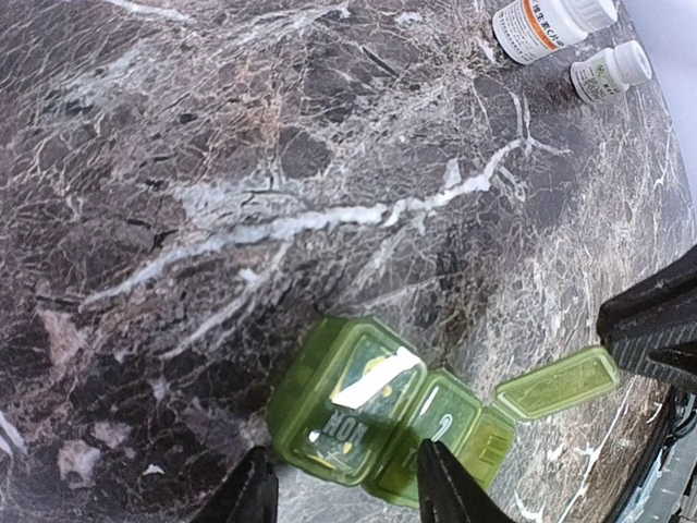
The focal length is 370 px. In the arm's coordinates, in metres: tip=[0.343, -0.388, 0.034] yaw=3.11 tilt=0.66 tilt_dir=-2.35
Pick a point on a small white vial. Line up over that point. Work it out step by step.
Small white vial: pixel (611, 71)
Where the gripper would land: (348, 461)
Offset right in the image ≈ 0.169 m
Offset up in the image ≈ 0.165 m
Image right, in the arm's axes = (cos(yaw), sin(yaw)) = (cos(3.11), sin(3.11)) = (-1.000, 0.032)
Image up, in the arm's axes = (-sin(yaw), cos(yaw)) = (-0.032, -1.000)
Move = offset right × image right + offset up × image up = 0.169 × (-1.000, 0.032) + 0.165 × (-0.032, -1.000) = (-0.174, -0.160) m
New position = tip + move = (0.343, -0.388) + (-0.174, -0.160) = (0.169, -0.548) m
Distance to move = √((-0.174)² + (-0.160)²) = 0.236 m
Lined up before the move (within 0.02 m)? 0.236 ≥ 0.02, so no
